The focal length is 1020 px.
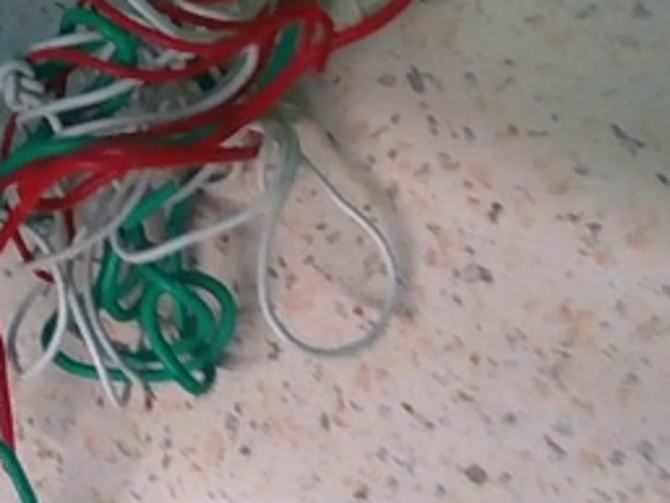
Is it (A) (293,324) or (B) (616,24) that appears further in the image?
(A) (293,324)

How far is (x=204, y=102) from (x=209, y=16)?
16 millimetres

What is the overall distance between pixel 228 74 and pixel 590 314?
0.080 meters

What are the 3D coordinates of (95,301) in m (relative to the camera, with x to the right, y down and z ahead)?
(-0.051, 0.010, 0.214)

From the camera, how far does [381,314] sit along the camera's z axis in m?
0.198

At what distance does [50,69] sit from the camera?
0.662ft

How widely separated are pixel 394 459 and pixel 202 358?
0.144 ft

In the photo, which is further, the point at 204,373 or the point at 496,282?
the point at 204,373

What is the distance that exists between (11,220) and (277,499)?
0.078 m

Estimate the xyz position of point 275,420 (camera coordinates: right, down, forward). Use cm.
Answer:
(-1.2, 3.4, 20.7)

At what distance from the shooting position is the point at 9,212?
211mm

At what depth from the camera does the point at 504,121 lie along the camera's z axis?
0.622ft

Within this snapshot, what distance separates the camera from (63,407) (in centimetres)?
22.7

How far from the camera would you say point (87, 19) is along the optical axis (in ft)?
0.645

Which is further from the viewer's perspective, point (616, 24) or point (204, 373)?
point (204, 373)

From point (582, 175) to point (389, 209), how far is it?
1.43 inches

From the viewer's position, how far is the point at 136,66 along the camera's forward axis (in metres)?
0.195

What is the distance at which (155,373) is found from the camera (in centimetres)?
21.2

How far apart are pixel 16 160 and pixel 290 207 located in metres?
0.055

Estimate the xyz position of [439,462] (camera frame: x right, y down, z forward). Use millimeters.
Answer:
(19, 39, 194)

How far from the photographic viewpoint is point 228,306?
207 millimetres
